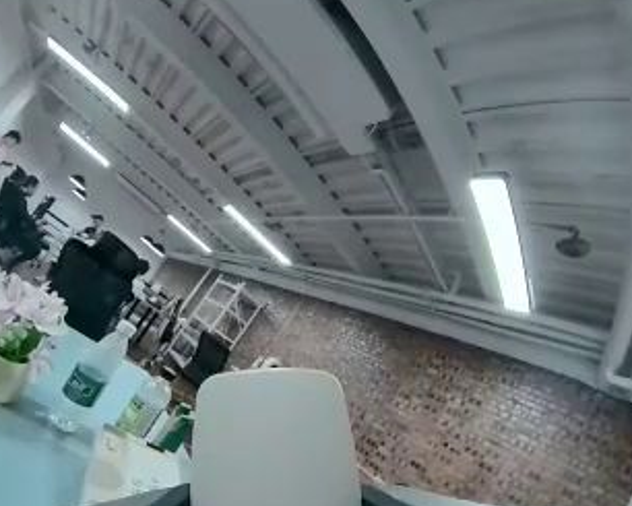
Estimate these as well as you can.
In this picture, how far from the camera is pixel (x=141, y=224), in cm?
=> The depth is 513.8 cm.
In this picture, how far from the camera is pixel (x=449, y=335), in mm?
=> 3129 mm from the camera.
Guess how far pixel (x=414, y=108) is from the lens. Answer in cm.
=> Roughly 186.3 cm.
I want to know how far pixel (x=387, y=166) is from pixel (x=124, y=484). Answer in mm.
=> Close to 2542 mm.
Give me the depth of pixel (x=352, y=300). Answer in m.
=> The depth is 4.265 m.
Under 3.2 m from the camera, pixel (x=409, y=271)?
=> nope
